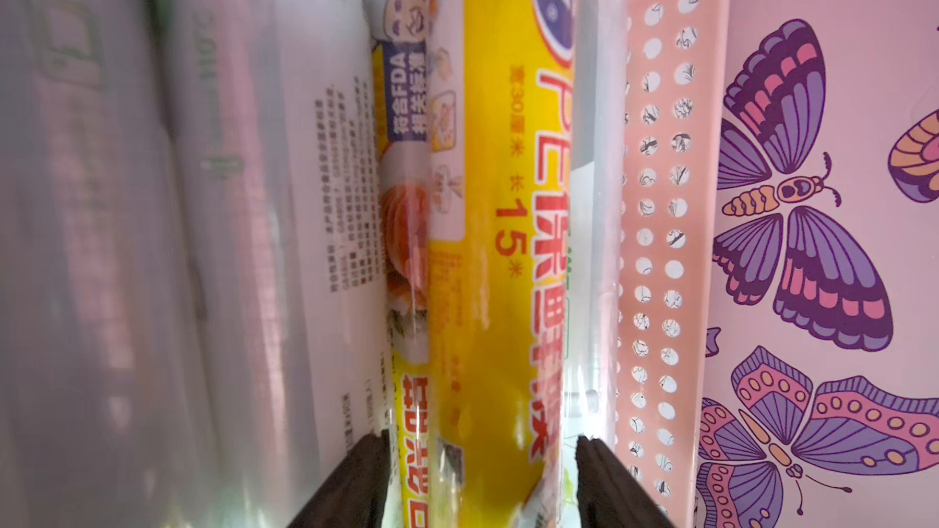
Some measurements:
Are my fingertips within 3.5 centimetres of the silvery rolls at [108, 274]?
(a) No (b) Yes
a
